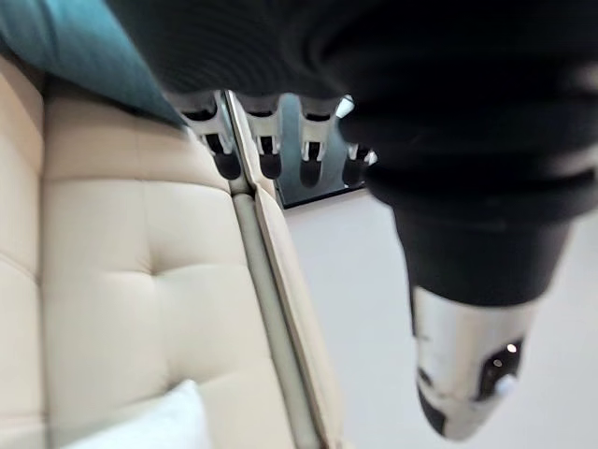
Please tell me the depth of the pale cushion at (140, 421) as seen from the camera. The depth is 37.2 centimeters.
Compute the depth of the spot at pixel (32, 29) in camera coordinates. 40.0 centimeters, roughly.
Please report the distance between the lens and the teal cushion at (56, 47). Close to 43.4 centimeters.
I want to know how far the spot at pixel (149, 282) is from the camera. 48.2 centimeters or so.
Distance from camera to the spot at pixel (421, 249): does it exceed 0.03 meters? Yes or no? Yes
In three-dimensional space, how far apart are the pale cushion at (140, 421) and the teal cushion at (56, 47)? Roughly 56.6 centimeters in a straight line.
